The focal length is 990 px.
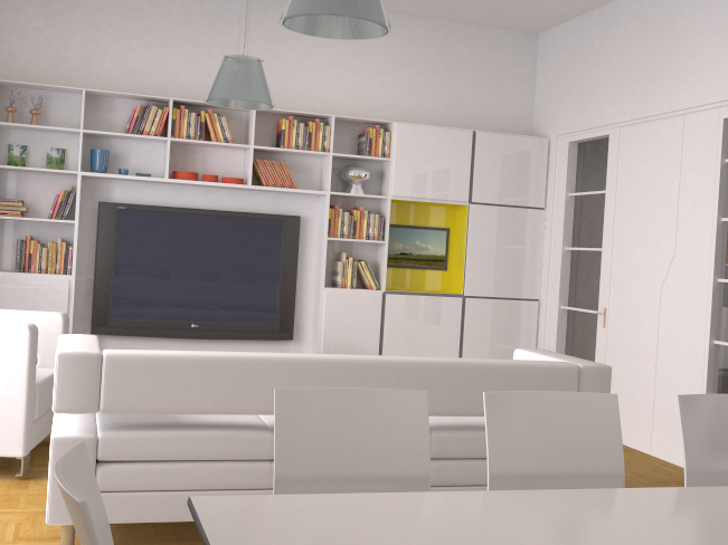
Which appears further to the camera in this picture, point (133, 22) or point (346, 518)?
point (133, 22)

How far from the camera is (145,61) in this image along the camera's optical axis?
27.3 ft

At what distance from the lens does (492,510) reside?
7.99 feet

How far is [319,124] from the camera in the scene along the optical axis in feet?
27.7

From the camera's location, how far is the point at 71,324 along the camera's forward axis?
787 cm

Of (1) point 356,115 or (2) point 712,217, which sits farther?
(1) point 356,115

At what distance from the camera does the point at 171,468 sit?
4321 millimetres

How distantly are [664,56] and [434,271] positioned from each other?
9.40 feet

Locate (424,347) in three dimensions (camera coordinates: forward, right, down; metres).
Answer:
(8.65, 0.53, 0.66)

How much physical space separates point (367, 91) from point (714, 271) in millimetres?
3660

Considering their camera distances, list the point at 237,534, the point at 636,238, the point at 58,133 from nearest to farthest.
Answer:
the point at 237,534
the point at 636,238
the point at 58,133

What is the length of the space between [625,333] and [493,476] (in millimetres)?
4766

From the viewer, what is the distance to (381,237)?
28.1 feet

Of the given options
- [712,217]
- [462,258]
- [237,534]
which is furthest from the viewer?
[462,258]

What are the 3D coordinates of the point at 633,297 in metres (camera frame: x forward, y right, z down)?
(7.43, 2.04, 0.19)

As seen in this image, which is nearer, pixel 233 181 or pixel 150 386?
pixel 150 386

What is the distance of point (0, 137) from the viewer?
794cm

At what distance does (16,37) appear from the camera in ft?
26.3

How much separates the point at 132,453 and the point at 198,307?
411cm

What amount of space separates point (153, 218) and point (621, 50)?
4.01 m

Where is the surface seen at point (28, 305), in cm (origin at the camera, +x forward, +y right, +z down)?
(777, -258, 25)

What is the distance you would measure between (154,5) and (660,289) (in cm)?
470

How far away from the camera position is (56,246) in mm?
7873
